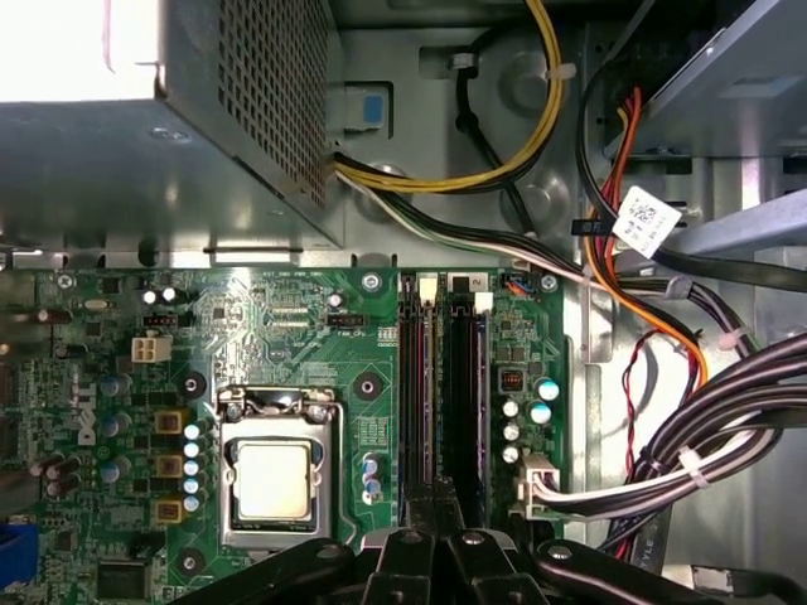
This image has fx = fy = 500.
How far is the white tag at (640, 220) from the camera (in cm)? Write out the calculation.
True size: about 1.3 cm
Endpoints: (620, 208), (666, 237)
Apparent size = sqrt((666 - 620)^2 + (237 - 208)^2) = 54 px
Distance from the camera = focal length * true size / apparent size = 500 * 1.3 / 54 = 12.0 cm
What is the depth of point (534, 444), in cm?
19.6
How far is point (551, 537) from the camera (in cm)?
18.7
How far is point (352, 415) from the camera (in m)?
0.206
